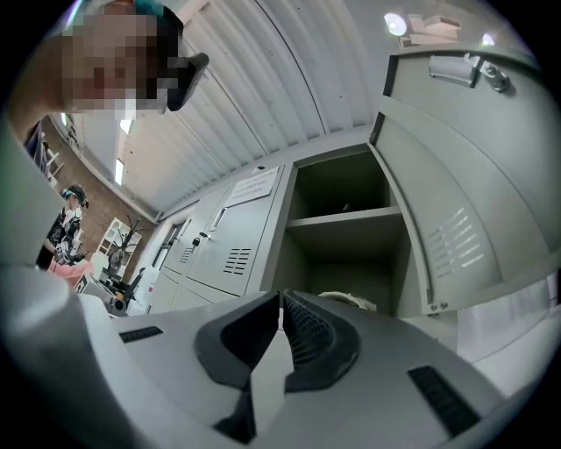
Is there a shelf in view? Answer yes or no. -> Yes.
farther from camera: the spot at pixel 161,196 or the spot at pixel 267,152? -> spot at pixel 161,196
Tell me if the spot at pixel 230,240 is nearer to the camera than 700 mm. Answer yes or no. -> Yes.
